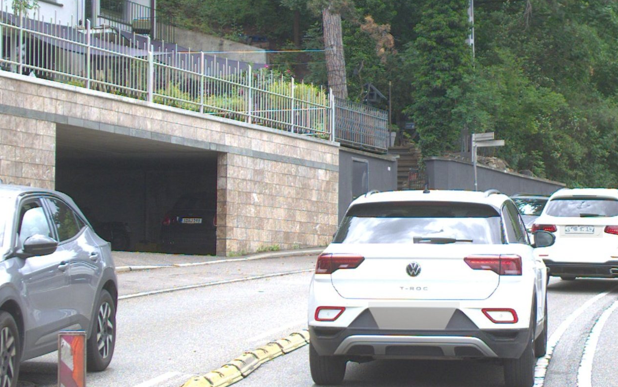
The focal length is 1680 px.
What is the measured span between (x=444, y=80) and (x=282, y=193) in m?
10.7

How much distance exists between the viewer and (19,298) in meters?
11.6

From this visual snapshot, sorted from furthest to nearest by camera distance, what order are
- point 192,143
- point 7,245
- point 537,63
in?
point 537,63 → point 192,143 → point 7,245

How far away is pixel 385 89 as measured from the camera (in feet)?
156

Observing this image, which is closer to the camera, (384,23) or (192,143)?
(192,143)

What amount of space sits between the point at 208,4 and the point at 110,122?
27797 mm

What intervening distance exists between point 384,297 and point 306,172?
83.7ft

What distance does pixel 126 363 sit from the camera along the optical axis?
14.5 meters

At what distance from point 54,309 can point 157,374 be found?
198cm

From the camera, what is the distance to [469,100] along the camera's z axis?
46.2 meters

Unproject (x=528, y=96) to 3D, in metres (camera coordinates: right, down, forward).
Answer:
(6.76, -2.96, 51.87)

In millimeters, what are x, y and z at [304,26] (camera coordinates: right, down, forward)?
(-162, -5592, 56979)

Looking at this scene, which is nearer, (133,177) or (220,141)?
(220,141)

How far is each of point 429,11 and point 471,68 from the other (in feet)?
30.6

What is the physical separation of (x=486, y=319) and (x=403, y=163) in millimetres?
31168

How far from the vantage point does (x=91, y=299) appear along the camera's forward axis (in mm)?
13282

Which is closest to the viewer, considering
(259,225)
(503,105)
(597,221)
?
(597,221)

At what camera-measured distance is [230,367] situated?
14.6 m

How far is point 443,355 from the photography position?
39.9 feet

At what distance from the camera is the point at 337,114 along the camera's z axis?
40.0 m

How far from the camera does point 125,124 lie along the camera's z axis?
3094 centimetres

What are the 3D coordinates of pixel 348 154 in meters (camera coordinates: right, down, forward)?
(0.94, -0.91, 40.01)

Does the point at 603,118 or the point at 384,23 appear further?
the point at 603,118
